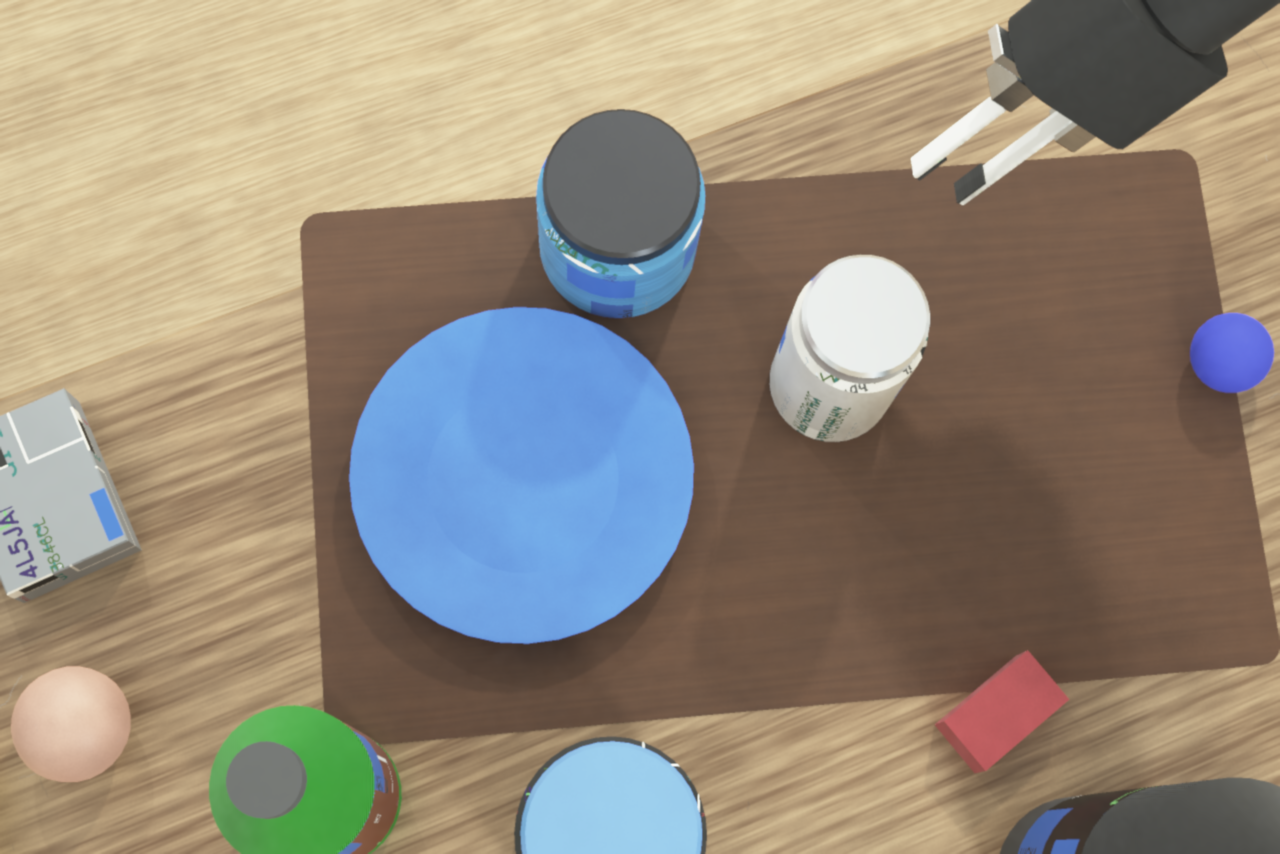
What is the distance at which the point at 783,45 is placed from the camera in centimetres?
192.4

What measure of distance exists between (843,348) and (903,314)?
0.110 ft

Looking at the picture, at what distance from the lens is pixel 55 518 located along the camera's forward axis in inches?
35.90

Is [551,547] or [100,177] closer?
[551,547]

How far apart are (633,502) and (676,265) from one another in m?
0.127

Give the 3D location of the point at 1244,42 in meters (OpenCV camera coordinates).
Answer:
(0.347, -0.221, 1.029)

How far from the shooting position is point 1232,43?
1.029 metres

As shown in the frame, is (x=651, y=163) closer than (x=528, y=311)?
Yes

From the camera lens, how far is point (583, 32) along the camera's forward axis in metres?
1.920

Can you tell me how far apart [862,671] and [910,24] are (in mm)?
1158

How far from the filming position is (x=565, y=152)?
2.935 ft

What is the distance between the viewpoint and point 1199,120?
1.017 meters

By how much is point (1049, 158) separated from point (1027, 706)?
0.310m

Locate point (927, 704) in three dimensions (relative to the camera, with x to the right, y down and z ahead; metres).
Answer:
(0.150, 0.145, 0.935)

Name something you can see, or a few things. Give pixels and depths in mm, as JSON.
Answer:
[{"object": "box", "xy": [55, 500], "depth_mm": 914}, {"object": "jar", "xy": [619, 213], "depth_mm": 888}]

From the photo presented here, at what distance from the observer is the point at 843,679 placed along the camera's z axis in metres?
0.936

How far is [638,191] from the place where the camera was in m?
0.891

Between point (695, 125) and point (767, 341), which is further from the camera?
point (695, 125)
